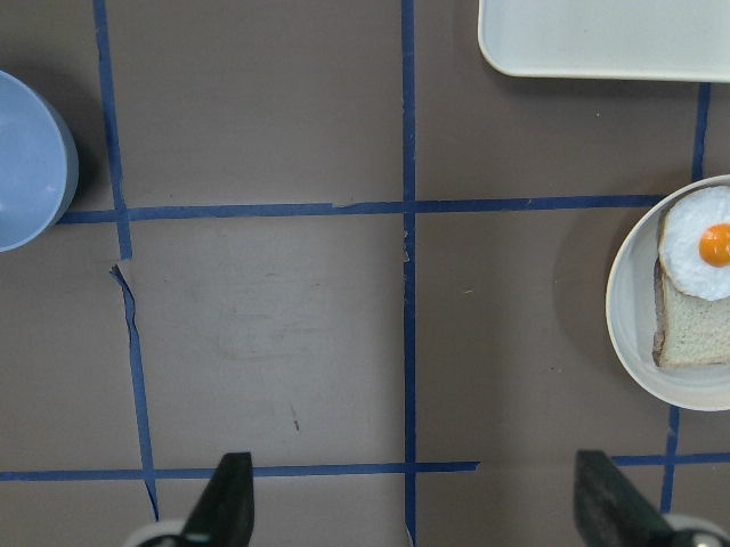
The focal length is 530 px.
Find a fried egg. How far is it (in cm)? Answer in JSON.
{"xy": [696, 234], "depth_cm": 42.4}
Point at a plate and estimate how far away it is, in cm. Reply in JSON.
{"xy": [698, 388], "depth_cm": 46.6}
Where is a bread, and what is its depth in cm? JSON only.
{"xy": [692, 325], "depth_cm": 44.9}
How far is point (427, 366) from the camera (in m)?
0.469
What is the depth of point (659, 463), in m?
0.490
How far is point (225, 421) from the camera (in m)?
0.476
